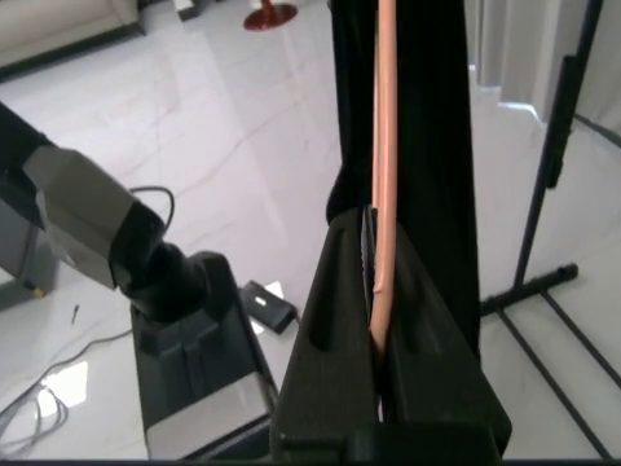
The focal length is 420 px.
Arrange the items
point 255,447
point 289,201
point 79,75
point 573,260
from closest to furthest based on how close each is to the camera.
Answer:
point 255,447, point 573,260, point 289,201, point 79,75

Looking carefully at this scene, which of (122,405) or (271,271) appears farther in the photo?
(271,271)

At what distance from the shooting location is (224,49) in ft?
9.24

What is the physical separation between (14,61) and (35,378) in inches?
115.70

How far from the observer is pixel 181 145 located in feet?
7.20

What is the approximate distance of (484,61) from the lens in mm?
1845

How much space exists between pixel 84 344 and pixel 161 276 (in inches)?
47.19

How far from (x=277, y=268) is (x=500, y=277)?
2.428 ft

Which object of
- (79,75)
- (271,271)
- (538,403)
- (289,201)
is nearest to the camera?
(538,403)

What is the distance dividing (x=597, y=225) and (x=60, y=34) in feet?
12.26

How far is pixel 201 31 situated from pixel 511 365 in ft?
10.04

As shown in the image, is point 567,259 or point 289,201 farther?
point 289,201

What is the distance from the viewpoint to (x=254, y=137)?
6.753 feet

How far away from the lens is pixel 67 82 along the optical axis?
10.522 feet

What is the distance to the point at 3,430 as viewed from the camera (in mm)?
1340

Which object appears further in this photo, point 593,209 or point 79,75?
point 79,75

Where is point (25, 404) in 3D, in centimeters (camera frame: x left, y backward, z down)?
(92.1, -137.6, 55.5)

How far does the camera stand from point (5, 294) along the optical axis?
5.783ft

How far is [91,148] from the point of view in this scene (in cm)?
244.1

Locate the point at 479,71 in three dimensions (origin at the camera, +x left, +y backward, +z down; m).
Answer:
(-0.773, -1.882, -0.737)

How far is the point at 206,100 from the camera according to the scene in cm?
243.1

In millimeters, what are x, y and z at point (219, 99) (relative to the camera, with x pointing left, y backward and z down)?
(516, -2404, -760)

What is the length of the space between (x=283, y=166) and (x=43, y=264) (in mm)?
1102
